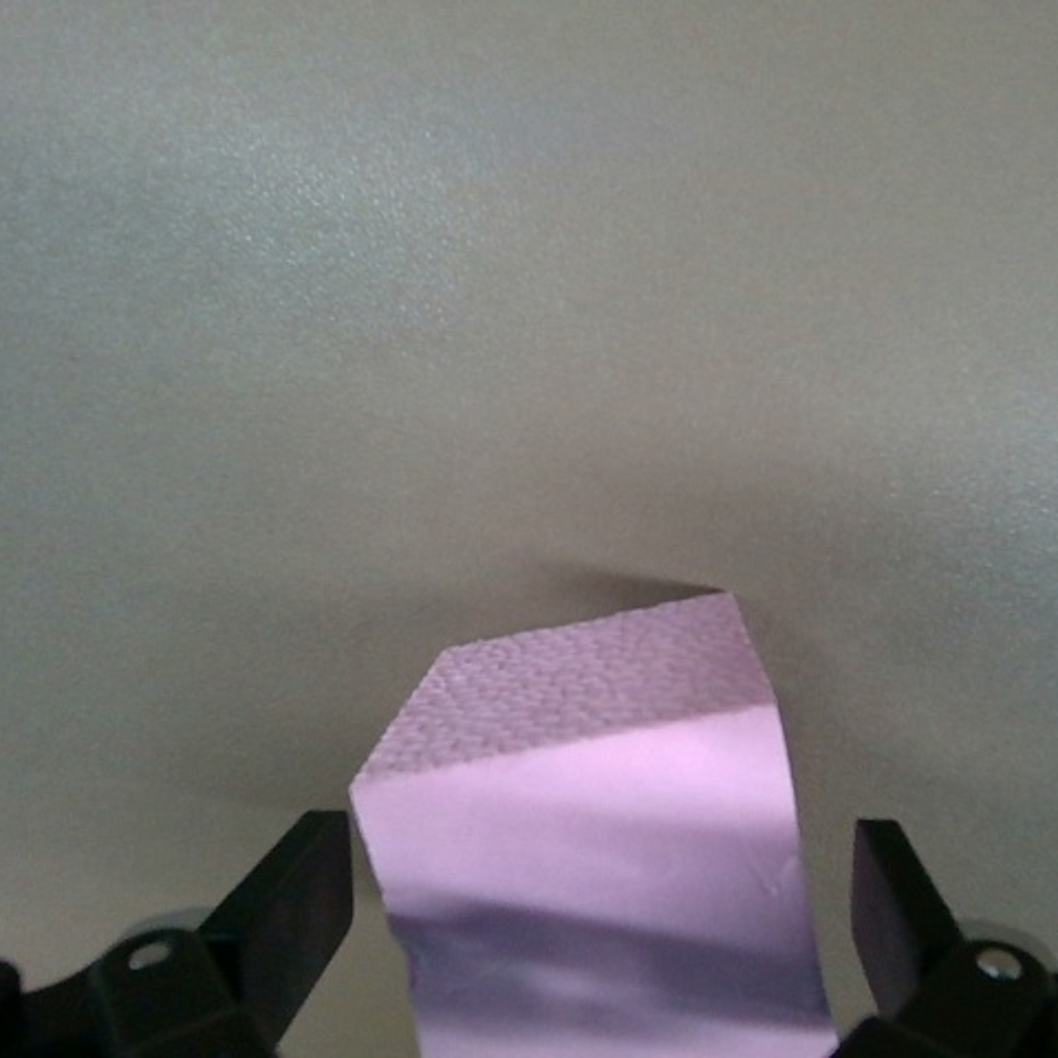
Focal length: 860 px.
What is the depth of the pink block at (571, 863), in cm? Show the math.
Real span ≈ 5.8 cm
Edge pixels: (386, 901), (794, 819)
Span in pixels = sqrt((794 - 386)^2 + (901 - 819)^2) = 416 px
Distance from the camera = focal length * real span / span in pixels = 860 * 5.8 / 416 = 12.0 cm
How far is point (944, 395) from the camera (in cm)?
16.7
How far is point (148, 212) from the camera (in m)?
0.159
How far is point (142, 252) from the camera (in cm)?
16.1
